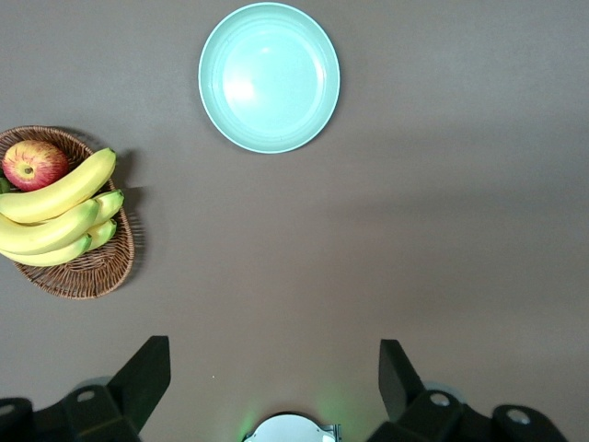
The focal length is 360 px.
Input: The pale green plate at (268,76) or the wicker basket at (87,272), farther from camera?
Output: The wicker basket.
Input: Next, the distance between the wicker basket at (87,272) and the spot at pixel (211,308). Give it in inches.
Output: Approx. 8.4 inches.
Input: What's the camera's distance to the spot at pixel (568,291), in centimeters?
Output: Approx. 63.2 centimeters.
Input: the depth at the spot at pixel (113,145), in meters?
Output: Approx. 0.544 meters.
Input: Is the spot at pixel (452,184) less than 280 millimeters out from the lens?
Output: No.
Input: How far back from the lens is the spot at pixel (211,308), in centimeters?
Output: Approx. 63.0 centimeters.
